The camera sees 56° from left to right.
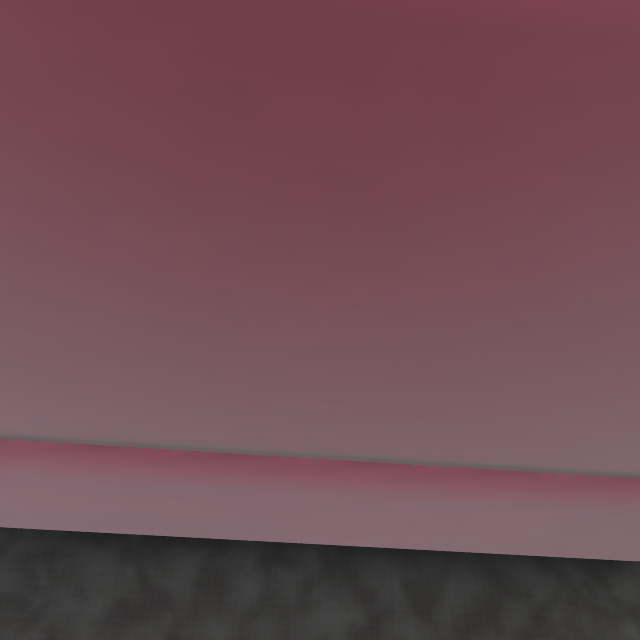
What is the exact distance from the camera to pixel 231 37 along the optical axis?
0.382 ft

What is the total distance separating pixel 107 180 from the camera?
5.83 inches

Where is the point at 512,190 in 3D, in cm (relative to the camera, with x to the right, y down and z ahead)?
(4.7, -3.2, 14.7)

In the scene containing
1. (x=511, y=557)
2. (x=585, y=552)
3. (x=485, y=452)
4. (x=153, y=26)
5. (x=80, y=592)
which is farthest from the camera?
(x=511, y=557)

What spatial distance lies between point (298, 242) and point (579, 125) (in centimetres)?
7.4

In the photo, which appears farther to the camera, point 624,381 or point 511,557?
point 511,557

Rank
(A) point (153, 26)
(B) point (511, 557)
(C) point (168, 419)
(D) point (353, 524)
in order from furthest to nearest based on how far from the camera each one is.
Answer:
(B) point (511, 557), (D) point (353, 524), (C) point (168, 419), (A) point (153, 26)

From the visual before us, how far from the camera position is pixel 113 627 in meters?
0.585

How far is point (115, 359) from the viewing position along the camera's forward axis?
222mm

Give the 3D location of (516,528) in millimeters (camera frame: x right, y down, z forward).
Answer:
(161, 171, 496)

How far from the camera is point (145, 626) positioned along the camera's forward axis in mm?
588

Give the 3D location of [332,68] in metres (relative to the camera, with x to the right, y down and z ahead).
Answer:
(0.003, -0.050, 0.121)

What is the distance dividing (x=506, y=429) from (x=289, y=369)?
10.4cm

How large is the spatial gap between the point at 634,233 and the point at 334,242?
79 millimetres

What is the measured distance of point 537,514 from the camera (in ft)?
1.519

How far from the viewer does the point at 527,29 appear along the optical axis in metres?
0.113

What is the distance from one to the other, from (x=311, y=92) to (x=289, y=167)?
0.021 metres

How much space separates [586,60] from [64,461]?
1.321ft

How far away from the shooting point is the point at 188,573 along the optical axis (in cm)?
61.8

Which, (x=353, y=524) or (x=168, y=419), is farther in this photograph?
(x=353, y=524)

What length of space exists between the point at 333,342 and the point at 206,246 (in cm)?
6.1

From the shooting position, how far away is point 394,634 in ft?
1.982

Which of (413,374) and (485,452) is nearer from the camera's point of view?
(413,374)
